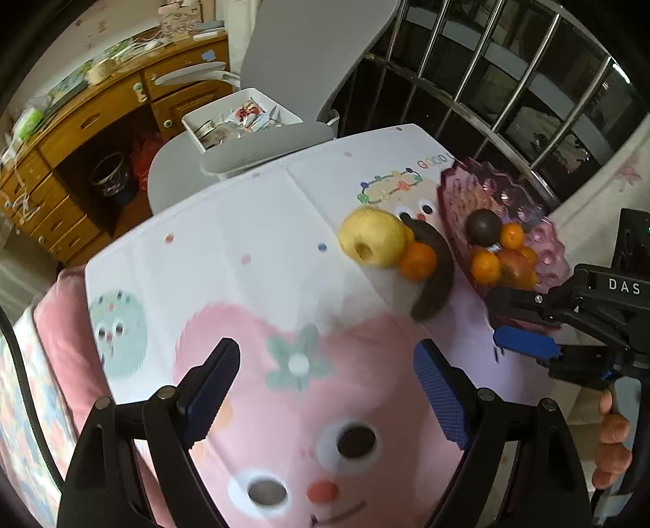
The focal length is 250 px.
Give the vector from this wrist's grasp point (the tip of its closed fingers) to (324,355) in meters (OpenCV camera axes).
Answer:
(0.001, 0.047, 0.119)

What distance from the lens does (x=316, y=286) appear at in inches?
10.94

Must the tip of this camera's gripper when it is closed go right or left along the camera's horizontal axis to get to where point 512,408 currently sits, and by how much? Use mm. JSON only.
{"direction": "right", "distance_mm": 67}

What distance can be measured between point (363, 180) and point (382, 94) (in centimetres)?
47.3

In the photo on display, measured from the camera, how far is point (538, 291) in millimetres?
284

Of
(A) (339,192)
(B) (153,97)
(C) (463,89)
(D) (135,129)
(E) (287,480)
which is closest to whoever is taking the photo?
(E) (287,480)

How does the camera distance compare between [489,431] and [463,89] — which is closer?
[489,431]

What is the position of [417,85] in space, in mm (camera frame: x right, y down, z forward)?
(239, -488, 473)

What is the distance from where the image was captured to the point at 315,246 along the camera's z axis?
297 mm

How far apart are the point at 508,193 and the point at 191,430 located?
19.05 inches

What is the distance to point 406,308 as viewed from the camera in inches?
10.99

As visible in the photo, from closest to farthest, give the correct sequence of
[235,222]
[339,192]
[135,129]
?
[235,222]
[339,192]
[135,129]

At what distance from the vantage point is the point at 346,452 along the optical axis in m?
0.211

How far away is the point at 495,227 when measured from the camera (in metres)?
0.280

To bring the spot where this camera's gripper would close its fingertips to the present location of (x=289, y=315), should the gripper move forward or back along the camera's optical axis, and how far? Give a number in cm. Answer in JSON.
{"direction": "forward", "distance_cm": 13.1}

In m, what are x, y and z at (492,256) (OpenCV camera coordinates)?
(0.206, -0.023, 0.255)

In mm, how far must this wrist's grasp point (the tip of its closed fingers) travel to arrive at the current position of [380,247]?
138

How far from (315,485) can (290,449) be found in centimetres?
5.1

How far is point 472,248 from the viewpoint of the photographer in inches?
11.46

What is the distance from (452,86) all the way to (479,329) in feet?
1.777

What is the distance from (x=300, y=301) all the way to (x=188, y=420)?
0.208 meters

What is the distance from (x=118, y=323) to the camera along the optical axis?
0.229 metres

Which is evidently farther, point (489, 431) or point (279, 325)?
point (279, 325)

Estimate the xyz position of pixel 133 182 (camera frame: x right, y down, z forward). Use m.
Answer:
(-1.018, -0.498, 0.979)

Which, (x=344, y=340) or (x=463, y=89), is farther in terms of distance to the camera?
(x=463, y=89)

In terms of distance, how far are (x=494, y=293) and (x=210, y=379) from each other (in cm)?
16.5

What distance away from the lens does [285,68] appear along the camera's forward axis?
452mm
